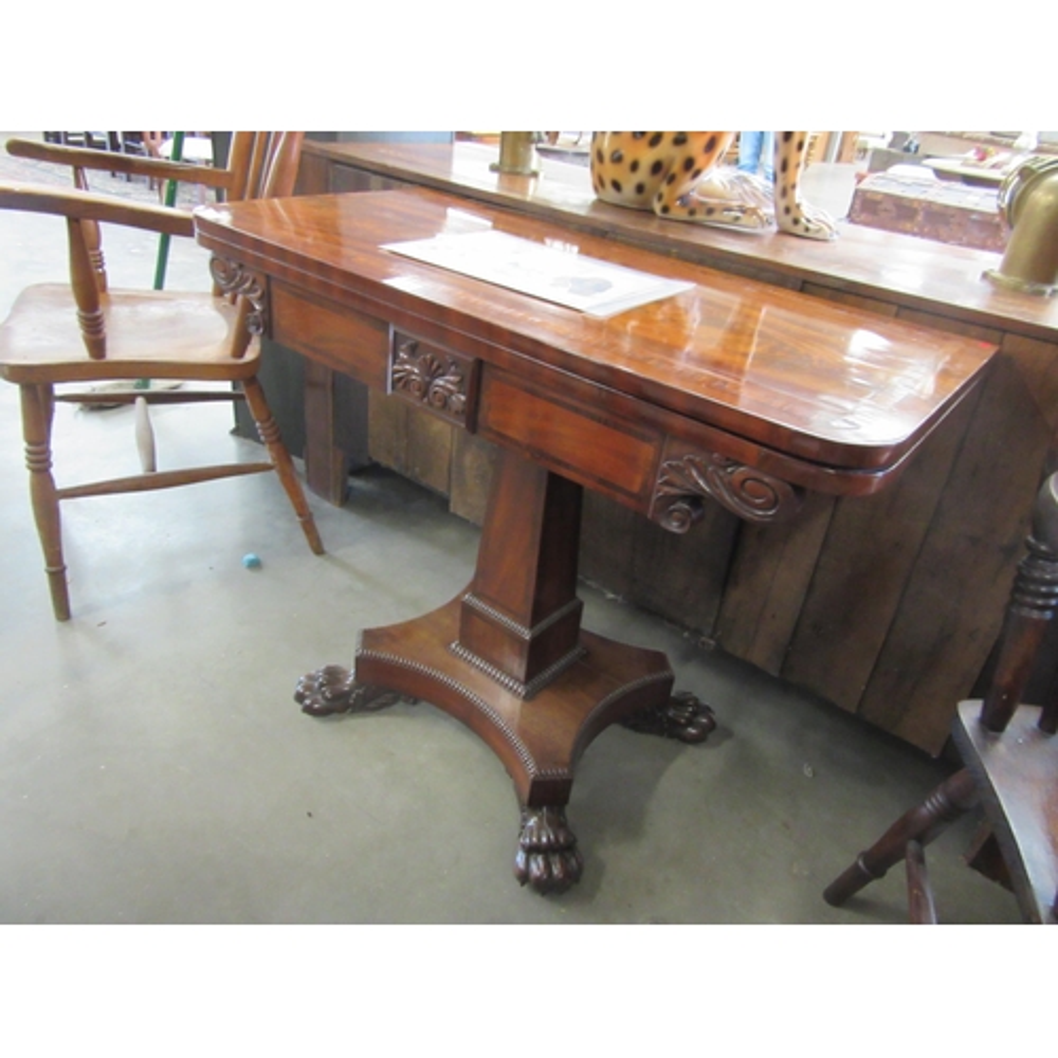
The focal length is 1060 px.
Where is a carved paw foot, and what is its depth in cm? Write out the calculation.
Pixel: (341, 692)
Edge pixels: (295, 690), (413, 699)
Size in the image = √((413 - 295)² + (699 - 690)²) = 118 px
True size ≈ 16.6 cm
Distance = focal length × true size / size in the image = 1060 × 16.6 / 118 = 149.1 cm
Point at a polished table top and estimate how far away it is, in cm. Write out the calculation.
Pixel: (566, 436)
Edge pixels: (223, 284), (883, 481)
Size in the image = √((883 - 223)² + (481 - 284)²) = 689 px
True size ≈ 72.5 cm
Distance = focal length × true size / size in the image = 1060 × 72.5 / 689 = 111.5 cm
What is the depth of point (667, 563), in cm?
164.6
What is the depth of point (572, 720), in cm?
138.6
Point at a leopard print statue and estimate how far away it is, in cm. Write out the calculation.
Pixel: (703, 183)
Edge pixels: (591, 157), (832, 221)
Size in the image = √((832 - 591)² + (221 - 157)²) = 249 px
True size ≈ 34.1 cm
Distance = focal length × true size / size in the image = 1060 × 34.1 / 249 = 145.2 cm
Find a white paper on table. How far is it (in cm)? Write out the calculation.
Pixel: (542, 271)
Edge pixels: (384, 246), (688, 288)
Size in the image = √((688 - 384)² + (288 - 246)²) = 307 px
True size ≈ 34.3 cm
Distance = focal length × true size / size in the image = 1060 × 34.3 / 307 = 118.4 cm
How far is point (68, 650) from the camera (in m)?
1.536
